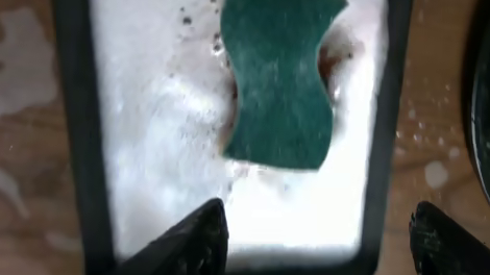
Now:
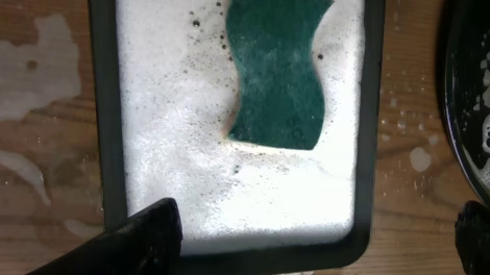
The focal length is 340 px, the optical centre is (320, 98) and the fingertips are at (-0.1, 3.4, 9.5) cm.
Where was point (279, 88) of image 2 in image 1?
[281, 104]
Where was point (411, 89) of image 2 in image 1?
[433, 99]
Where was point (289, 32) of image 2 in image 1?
[294, 39]
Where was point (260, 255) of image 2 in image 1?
[255, 274]
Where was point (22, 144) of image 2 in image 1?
out of view
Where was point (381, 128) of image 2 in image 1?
[396, 142]
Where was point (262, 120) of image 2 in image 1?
[262, 138]
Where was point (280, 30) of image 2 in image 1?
[284, 37]
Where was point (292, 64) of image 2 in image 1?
[297, 76]
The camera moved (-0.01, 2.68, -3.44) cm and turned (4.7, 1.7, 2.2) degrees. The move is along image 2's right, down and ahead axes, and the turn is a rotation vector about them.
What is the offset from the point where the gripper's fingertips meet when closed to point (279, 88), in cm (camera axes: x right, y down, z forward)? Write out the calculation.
Match in image 1: (281, 104)
Lens distortion: small
Without the rotation = (281, 104) rotated by (-4.7, -1.7, -2.2) degrees = (271, 134)
Parallax in y = 134 - 88 = 46 px
Pixels from centre = 134 - 98 = 36 px
Depth = (focal length · move down - pixels from centre · move ahead) / parallax = (340 · 2.68 - 36 · (-3.44)) / 46 = (911.2 - (-123.84)) / 46 = 1035.04 / 46 = 22.5 cm
Right of the camera = (x - centre x) · depth / focal length = (279 - 320) · 22.5 / 340 = -2.7 cm
Down from the camera = (y - centre y) · depth / focal length = (88 - 98) · 22.5 / 340 = -0.7 cm
Offset = (right, down, depth) - fingertips = (-2.7, -0.7, 22.5) - (-0.1, 3.4, 9.5) = (-2.6, -4.1, 13.0) cm
Between the fingers? no
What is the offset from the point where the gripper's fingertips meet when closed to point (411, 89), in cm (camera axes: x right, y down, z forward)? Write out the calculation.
Match in image 1: (433, 99)
Lens distortion: small
Without the rotation = (433, 99) rotated by (-4.7, -1.7, -2.2) degrees = (423, 123)
Parallax in y = 123 - 89 = 34 px
Pixels from centre = 123 - 98 = 25 px
Depth = (focal length · move down - pixels from centre · move ahead) / parallax = (340 · 2.68 - 25 · (-3.44)) / 34 = (911.2 - (-86)) / 34 = 997.2 / 34 = 29.3 cm
Right of the camera = (x - centre x) · depth / focal length = (411 - 320) · 29.3 / 340 = 7.8 cm
Down from the camera = (y - centre y) · depth / focal length = (89 - 98) · 29.3 / 340 = -0.8 cm
Offset = (right, down, depth) - fingertips = (7.8, -0.8, 29.3) - (-0.1, 3.4, 9.5) = (7.9, -4.2, 19.8) cm
Between the fingers? no
